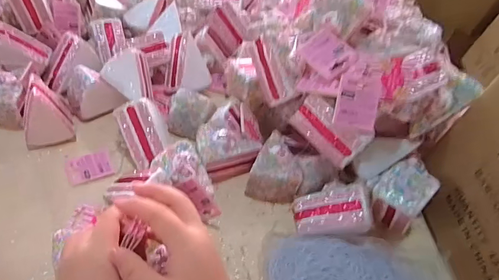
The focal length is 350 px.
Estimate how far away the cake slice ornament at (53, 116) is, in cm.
48.2
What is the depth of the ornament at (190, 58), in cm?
56.2
